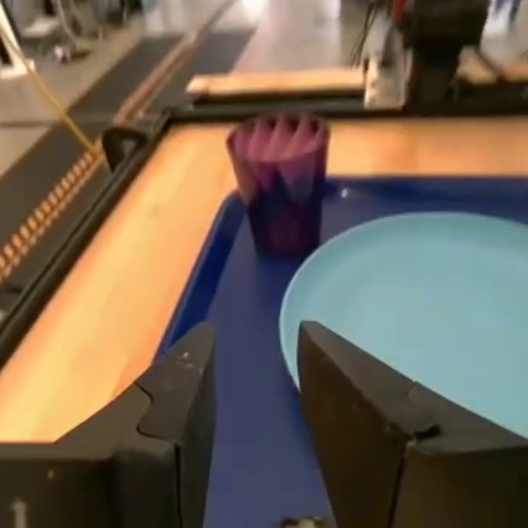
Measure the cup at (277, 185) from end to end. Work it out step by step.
Physical size ≈ 12.6 cm
Opposite edges: (277, 116), (277, 255)
Size in pixels = 255 - 116 = 139 px
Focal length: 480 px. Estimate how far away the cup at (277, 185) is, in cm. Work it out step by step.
Depth = focal length * physical size / size in pixels = 480 * 12.6 / 139 = 43.5 cm
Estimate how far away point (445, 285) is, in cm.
38.9
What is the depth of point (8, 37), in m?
3.695
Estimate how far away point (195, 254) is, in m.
0.482
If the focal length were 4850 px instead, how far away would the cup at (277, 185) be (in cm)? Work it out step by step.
Depth = focal length * physical size / size in pixels = 4850 * 12.6 / 139 = 439.6 cm
